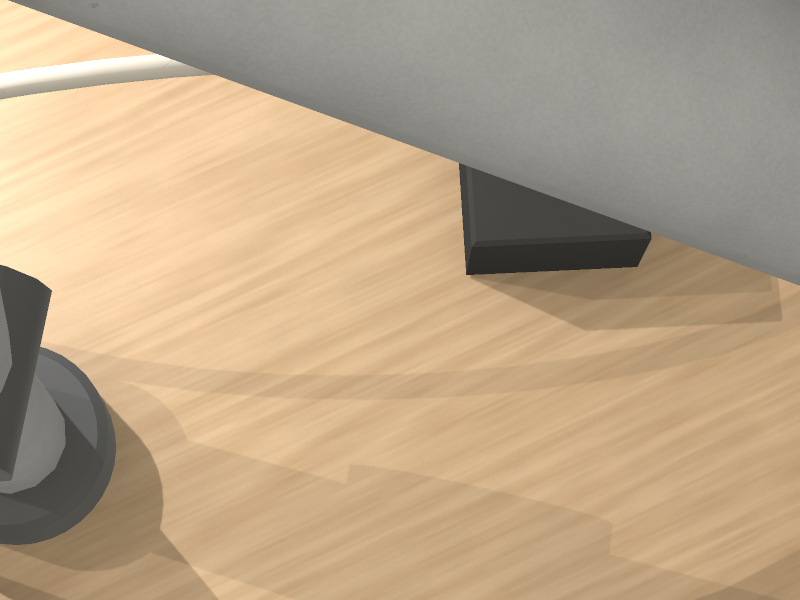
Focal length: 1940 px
- The spot at pixel 81,371 and the spot at pixel 151,10: which is further from the camera?
(a) the spot at pixel 151,10 (b) the spot at pixel 81,371
- (b) the spot at pixel 81,371
- Depth estimate for the spot at pixel 55,491, please.
(a) 16.2 inches (b) 31.7 inches
- (b) 31.7 inches
- Which lies at the greater depth: the spot at pixel 579,147 or the spot at pixel 515,270?
(a) the spot at pixel 515,270 (b) the spot at pixel 579,147
- (a) the spot at pixel 515,270
- Who's farther from the camera here, the spot at pixel 662,225 or the spot at pixel 609,247?
(a) the spot at pixel 662,225 (b) the spot at pixel 609,247
- (b) the spot at pixel 609,247
- How far are the spot at pixel 662,225 and the spot at pixel 55,491 from each other?
(a) 2.7 inches (b) 20.2 inches (c) 10.4 inches (d) 5.3 inches
- (b) 20.2 inches
